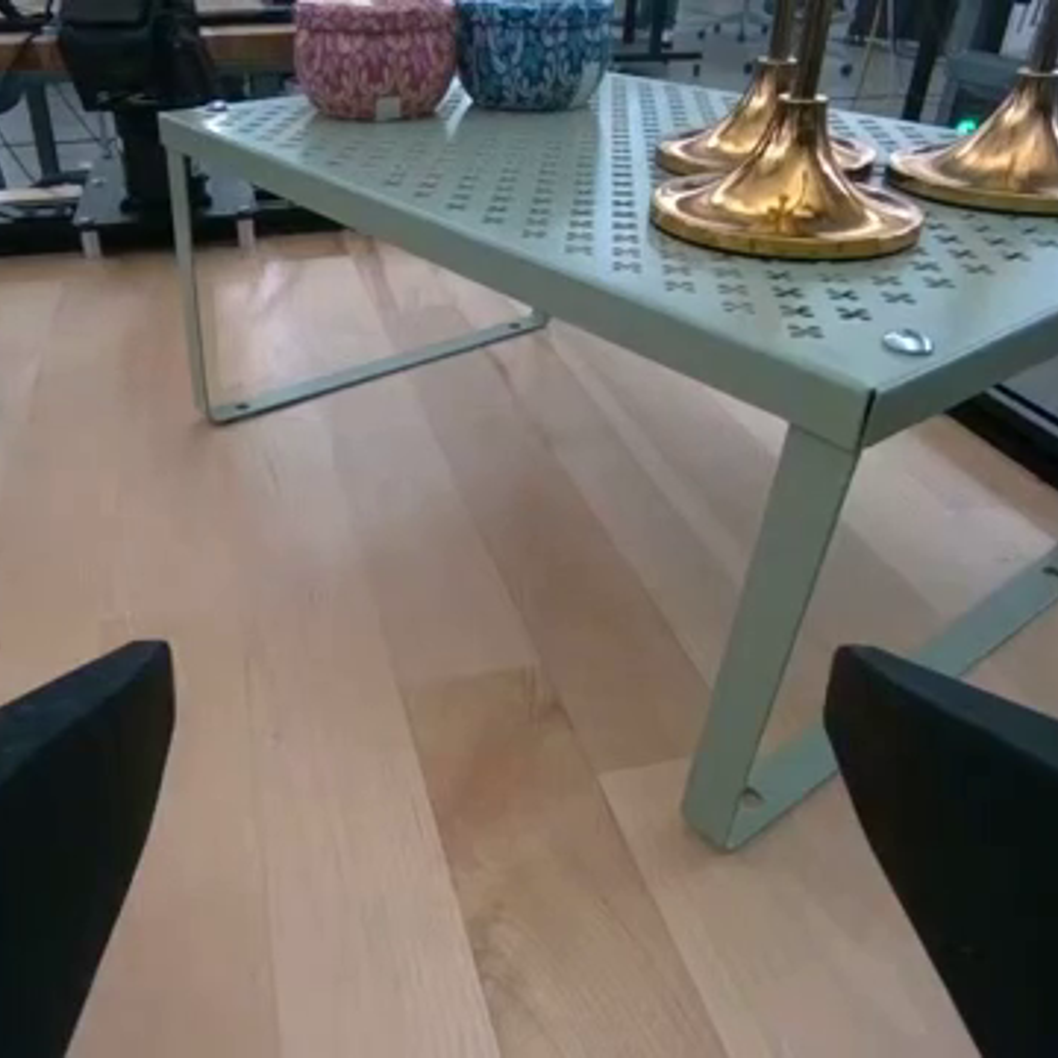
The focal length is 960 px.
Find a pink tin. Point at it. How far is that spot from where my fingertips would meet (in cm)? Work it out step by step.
Where the fingertips would meet: pixel (516, 692), depth: about 10.9 cm
Pink tin: pixel (377, 63), depth: about 35.1 cm
Forward = object depth - fingertip depth = 35.1 - 10.9 = 24.2 cm
Right of the fingertips: about -2.7 cm
Down from the fingertips: about -19.0 cm
Straight-line distance = sqrt(forward^2 + right^2 + down^2) = sqrt(24.2^2 + (-2.7)^2 + (-19.0)^2) = 30.9 cm
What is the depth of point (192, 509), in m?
0.387
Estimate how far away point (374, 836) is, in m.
0.252
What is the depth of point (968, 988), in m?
0.085
